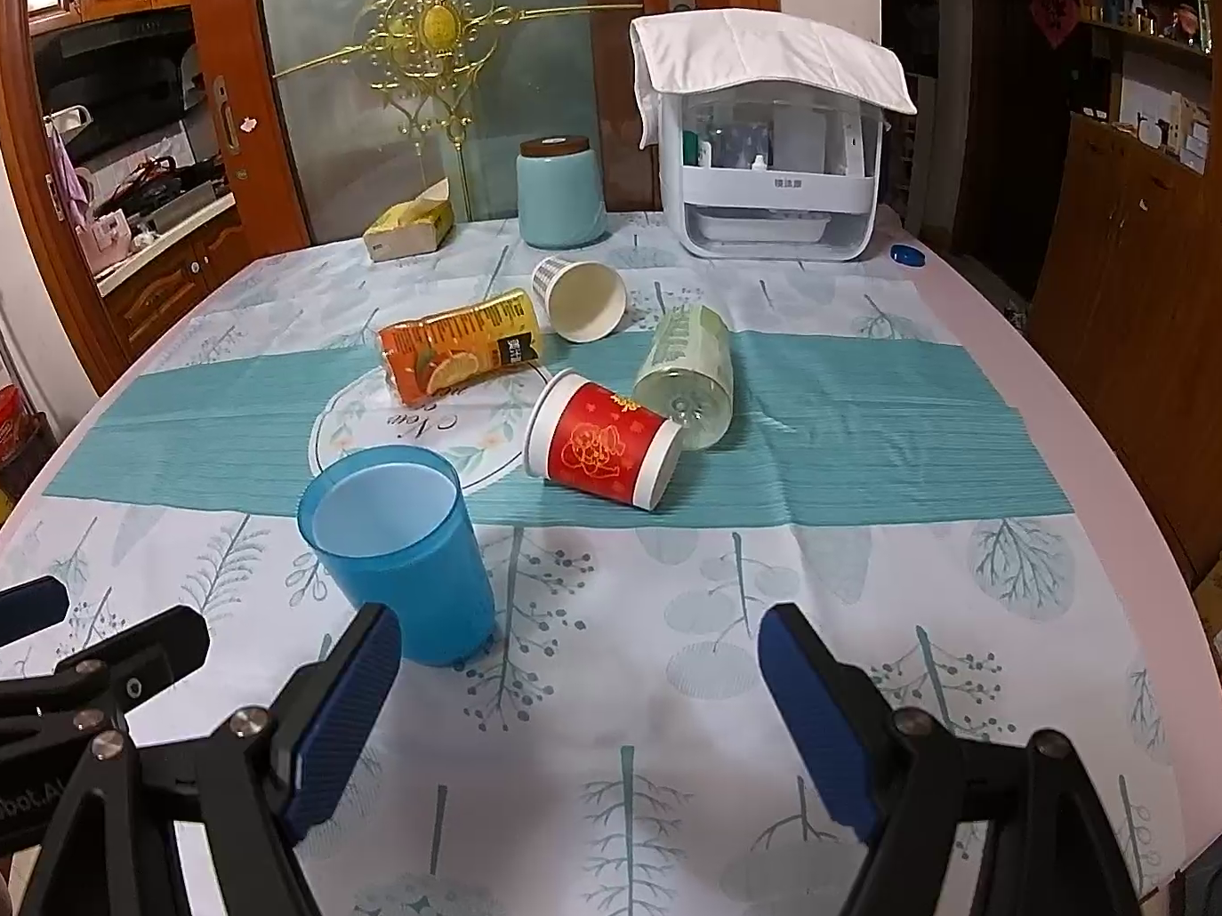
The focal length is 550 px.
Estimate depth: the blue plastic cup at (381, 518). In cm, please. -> ~20.6 centimeters
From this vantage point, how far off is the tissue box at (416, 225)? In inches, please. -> ~25.8 inches
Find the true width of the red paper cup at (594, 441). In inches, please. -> ~2.3 inches
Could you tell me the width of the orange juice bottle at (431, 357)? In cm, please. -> ~5.7 centimeters
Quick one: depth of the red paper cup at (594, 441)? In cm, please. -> ~29.4 centimeters
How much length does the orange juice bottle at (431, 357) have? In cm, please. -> ~12.1 centimeters
